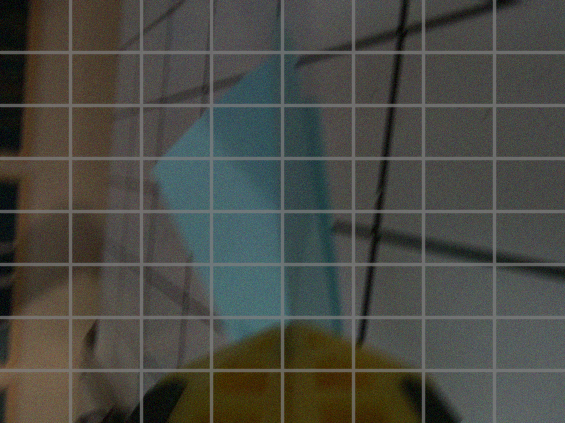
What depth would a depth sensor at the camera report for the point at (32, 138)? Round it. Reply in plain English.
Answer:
55 centimetres or so.
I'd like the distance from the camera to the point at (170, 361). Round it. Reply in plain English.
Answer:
About 35 centimetres from the camera.
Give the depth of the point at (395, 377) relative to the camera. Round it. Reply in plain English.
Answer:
Depth: 6 centimetres.
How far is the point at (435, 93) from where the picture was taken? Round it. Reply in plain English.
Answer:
15 centimetres or so.
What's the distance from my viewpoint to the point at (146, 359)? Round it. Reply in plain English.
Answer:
It's roughly 41 centimetres from the lens.
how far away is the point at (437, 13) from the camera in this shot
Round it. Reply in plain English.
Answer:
Estimated at 16 centimetres.
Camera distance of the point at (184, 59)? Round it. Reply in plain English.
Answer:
The depth is 35 centimetres.
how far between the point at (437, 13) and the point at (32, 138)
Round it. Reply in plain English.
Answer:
The distance is about 62 centimetres.
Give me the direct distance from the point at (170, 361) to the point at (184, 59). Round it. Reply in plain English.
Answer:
Around 31 centimetres, point to point.
